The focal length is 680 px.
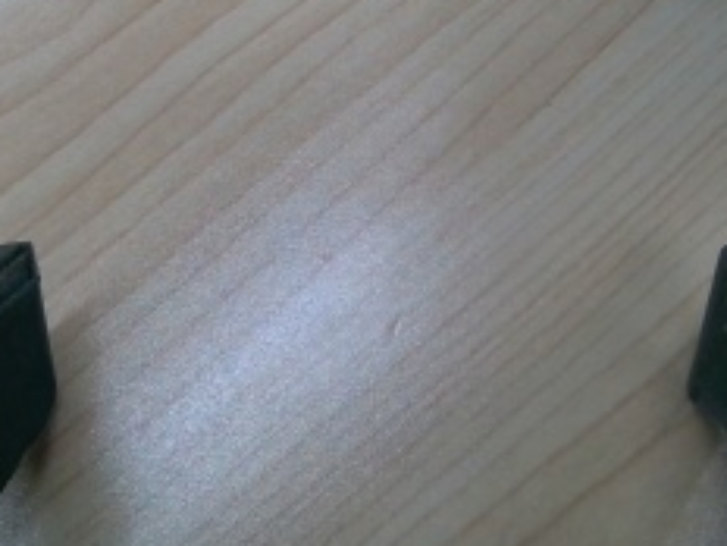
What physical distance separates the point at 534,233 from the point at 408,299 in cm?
2.3

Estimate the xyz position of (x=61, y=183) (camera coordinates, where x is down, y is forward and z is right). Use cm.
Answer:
(-1.4, 10.8, -4.9)

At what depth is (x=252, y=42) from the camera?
0.400 feet

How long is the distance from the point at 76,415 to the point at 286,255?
0.126 ft

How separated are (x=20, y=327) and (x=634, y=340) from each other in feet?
0.279

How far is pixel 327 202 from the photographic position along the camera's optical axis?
0.360 ft

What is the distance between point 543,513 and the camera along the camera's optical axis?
9.3cm

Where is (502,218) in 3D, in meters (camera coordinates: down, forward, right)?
(-0.009, 0.111, 0.022)

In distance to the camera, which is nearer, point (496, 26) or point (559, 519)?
point (559, 519)

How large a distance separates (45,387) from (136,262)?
0.023 m

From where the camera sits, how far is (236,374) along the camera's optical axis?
98mm

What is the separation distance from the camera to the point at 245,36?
0.402 ft

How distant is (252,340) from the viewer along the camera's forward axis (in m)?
0.100

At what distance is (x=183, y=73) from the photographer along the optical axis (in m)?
0.118

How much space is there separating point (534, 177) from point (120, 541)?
0.083m

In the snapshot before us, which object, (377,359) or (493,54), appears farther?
(493,54)

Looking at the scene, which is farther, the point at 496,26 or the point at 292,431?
the point at 496,26

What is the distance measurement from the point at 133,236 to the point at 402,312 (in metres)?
0.044

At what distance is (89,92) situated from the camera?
0.115m

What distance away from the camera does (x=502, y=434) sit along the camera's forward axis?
97 millimetres

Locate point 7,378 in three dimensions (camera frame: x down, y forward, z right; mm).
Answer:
(12, 75, -40)
